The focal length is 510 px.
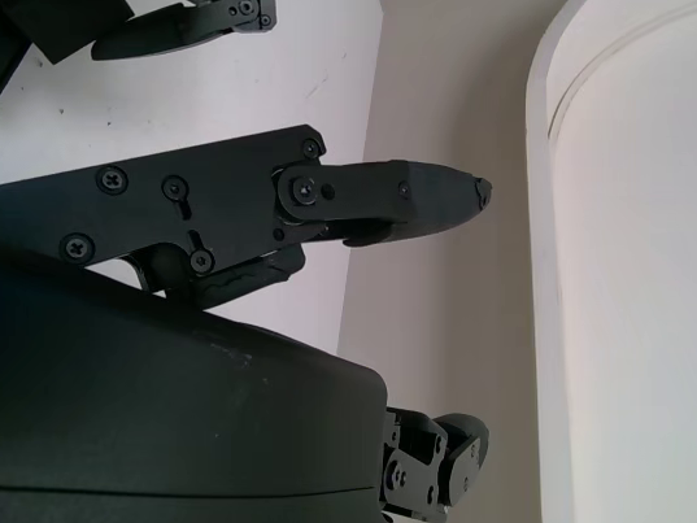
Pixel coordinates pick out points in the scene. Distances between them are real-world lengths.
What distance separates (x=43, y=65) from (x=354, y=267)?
0.62 m

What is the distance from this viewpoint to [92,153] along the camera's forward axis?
313 millimetres

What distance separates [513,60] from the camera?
2.879 feet

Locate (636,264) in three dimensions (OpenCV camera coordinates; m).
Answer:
(0.414, 0.003, 0.731)

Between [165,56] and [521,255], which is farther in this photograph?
[521,255]

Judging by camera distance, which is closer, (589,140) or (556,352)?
(556,352)

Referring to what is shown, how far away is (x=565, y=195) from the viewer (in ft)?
2.63

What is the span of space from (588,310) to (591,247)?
98 millimetres

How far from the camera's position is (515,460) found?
66.0 cm

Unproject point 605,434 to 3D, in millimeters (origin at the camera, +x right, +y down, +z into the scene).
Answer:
(339, 227, 677)

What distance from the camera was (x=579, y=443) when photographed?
26.91 inches

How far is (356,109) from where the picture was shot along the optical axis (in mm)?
873

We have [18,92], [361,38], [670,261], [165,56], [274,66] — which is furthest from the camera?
[361,38]

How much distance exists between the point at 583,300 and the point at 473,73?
44.0 cm

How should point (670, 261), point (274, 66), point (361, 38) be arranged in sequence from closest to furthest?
point (274, 66), point (670, 261), point (361, 38)

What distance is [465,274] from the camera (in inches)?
30.54

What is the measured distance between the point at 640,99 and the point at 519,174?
0.24 m

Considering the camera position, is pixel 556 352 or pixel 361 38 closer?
pixel 556 352

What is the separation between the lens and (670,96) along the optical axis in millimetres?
794

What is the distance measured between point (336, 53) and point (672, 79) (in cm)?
53.8

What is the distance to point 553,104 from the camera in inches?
32.49

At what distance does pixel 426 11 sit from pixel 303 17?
1.456ft

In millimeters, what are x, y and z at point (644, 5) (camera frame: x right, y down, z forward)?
(485, -420, 818)
